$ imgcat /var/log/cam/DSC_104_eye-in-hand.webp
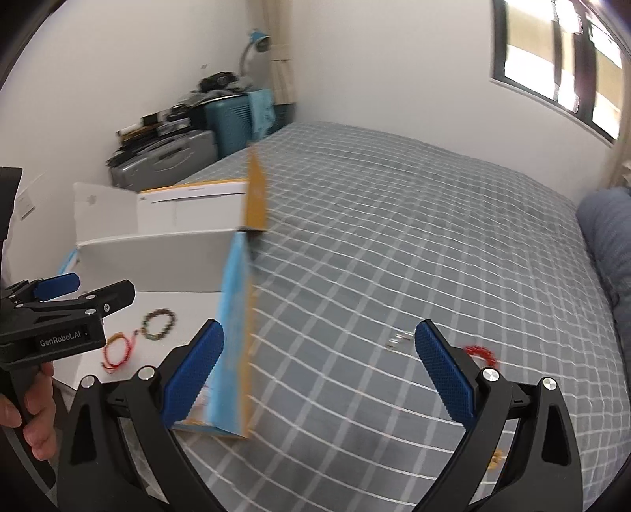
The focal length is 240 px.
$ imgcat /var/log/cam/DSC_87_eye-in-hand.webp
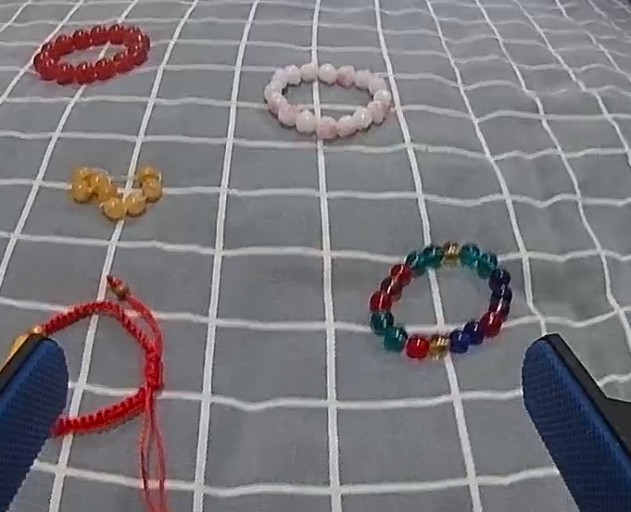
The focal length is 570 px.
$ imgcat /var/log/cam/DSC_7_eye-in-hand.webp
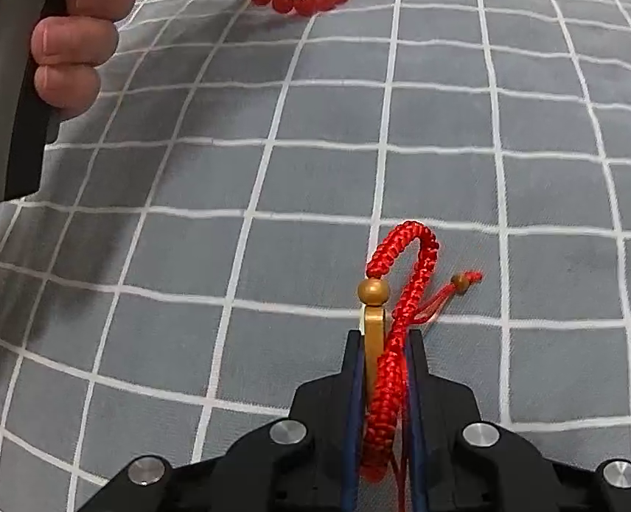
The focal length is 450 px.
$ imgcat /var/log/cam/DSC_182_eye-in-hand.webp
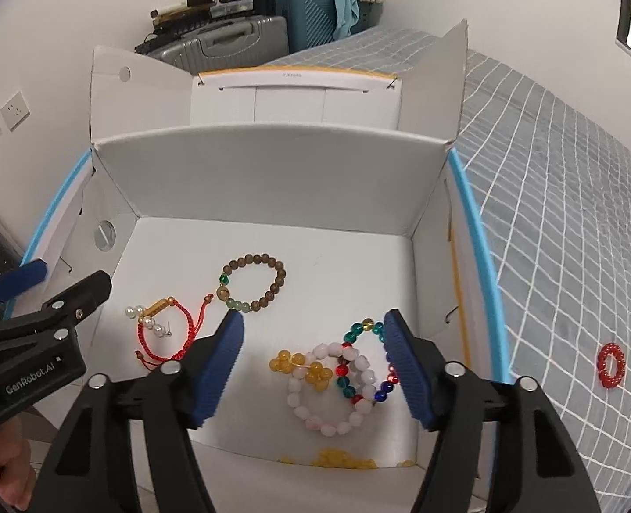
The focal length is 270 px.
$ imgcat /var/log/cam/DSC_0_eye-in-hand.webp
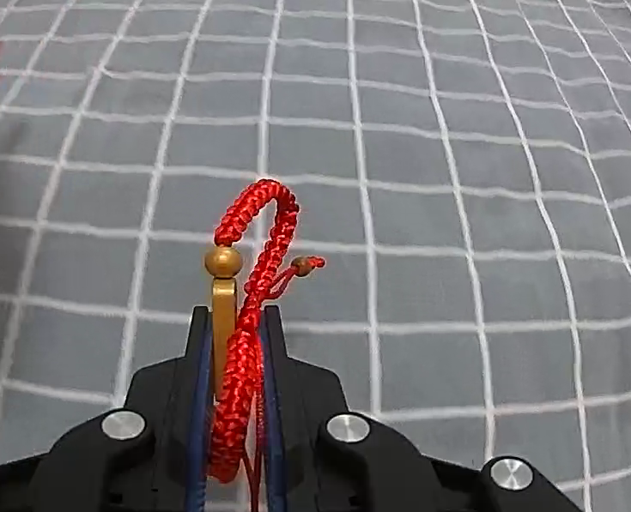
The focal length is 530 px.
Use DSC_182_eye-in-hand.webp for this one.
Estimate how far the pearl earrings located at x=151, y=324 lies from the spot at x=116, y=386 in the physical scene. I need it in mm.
roughly 183 millimeters
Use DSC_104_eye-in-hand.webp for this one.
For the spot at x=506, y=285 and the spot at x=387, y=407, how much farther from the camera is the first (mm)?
roughly 158 millimeters
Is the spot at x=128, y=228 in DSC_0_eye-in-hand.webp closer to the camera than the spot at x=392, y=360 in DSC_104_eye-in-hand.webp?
yes
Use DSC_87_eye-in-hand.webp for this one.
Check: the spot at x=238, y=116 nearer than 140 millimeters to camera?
no
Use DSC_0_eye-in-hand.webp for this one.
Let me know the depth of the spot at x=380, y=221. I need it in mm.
roughly 246 millimeters
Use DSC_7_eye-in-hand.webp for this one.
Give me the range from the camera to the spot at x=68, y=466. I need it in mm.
roughly 141 millimeters
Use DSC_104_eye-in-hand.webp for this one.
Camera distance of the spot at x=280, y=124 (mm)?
roughly 1174 millimeters
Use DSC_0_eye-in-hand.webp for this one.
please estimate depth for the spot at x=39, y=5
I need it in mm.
roughly 312 millimeters
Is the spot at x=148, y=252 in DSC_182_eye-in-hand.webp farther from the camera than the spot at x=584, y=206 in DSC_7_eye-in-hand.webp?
yes
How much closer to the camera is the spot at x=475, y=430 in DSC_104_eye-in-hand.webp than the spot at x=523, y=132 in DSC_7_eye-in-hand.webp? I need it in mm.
138 millimeters
